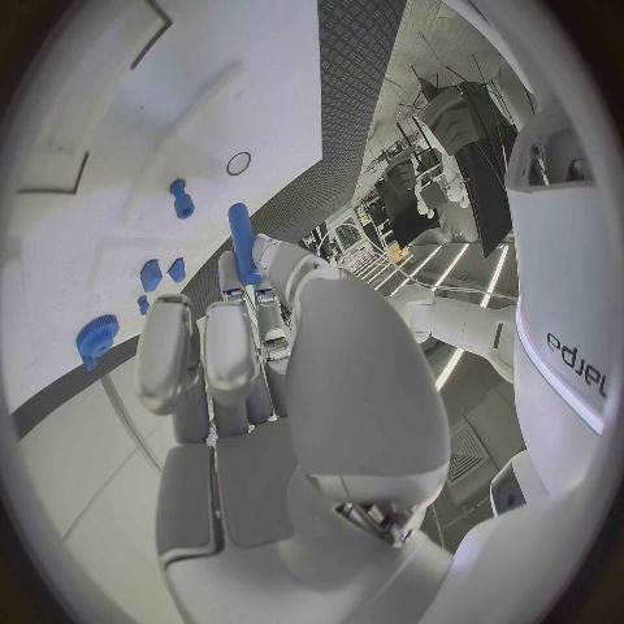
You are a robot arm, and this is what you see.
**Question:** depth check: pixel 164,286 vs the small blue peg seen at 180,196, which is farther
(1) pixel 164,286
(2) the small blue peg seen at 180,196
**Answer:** 1

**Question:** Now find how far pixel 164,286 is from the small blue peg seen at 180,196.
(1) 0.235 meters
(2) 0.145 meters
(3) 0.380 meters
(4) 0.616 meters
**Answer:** 2

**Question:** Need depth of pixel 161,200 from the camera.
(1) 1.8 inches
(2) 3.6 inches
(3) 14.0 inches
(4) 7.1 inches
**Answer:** 2

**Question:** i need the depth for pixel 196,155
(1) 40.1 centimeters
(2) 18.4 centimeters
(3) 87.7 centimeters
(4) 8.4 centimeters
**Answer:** 4

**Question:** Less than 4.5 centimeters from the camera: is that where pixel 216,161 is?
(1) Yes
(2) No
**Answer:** 2

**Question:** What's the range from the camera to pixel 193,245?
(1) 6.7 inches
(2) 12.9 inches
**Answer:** 1

